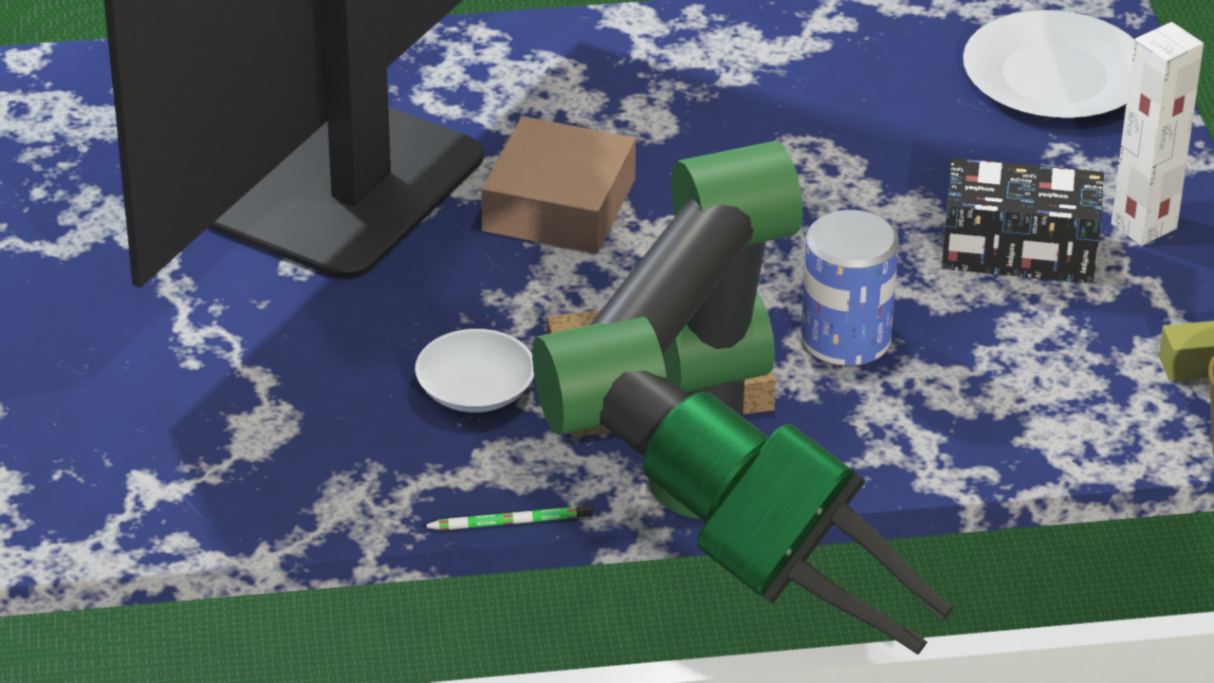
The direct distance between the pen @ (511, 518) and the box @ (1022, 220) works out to 1.7 feet.
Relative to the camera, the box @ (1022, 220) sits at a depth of 9.5 feet.
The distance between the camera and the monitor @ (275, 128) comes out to 9.4 feet.
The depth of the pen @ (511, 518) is 8.8 feet.
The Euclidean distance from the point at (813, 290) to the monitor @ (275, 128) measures 1.5 feet.
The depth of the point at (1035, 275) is 9.6 feet.
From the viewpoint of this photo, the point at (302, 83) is 9.5 feet away.
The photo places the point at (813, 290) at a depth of 9.2 feet.
